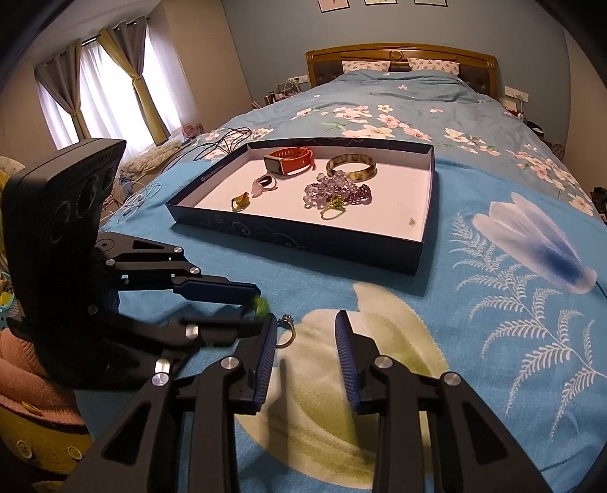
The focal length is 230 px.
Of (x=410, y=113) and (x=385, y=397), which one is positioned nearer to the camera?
(x=385, y=397)

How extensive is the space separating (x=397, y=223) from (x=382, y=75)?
74.67 inches

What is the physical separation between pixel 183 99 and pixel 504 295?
113.32 inches

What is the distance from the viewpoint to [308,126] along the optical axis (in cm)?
57.1

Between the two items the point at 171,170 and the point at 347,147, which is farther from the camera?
the point at 171,170

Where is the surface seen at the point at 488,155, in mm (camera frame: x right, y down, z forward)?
(483, -282, 421)

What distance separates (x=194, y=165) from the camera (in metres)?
0.444

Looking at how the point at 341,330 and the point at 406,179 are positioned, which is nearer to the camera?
the point at 341,330

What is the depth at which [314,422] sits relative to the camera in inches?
4.03

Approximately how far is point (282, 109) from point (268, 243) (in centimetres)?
112.2

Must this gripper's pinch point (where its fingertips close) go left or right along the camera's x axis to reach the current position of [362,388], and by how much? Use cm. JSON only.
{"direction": "right", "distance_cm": 1.9}

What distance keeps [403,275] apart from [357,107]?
2.585 feet

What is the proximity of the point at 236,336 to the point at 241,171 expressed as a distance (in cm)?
29.7

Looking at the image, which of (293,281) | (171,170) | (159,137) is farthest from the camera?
(159,137)

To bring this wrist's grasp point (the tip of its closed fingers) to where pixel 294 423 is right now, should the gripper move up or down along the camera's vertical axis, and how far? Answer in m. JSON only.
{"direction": "down", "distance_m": 0.050}

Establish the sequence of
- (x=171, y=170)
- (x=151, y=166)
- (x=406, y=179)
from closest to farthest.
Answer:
(x=406, y=179) → (x=171, y=170) → (x=151, y=166)

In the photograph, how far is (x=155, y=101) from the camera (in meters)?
1.681

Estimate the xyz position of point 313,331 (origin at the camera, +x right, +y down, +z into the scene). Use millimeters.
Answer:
(5, 43, 141)

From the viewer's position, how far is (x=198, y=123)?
2.028 metres

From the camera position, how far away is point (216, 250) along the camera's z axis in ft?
0.716

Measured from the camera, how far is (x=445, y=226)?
177 mm

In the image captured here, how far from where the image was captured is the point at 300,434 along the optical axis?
99 mm

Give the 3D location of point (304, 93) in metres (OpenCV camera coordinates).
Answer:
(0.000, -1.252, 1.388)

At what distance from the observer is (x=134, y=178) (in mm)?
1628

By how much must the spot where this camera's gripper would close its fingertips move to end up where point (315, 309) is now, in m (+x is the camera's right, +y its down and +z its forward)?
(0.006, -0.005, 0.023)

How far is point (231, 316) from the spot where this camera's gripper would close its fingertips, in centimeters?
6.4

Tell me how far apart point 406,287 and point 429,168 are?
18.4 centimetres
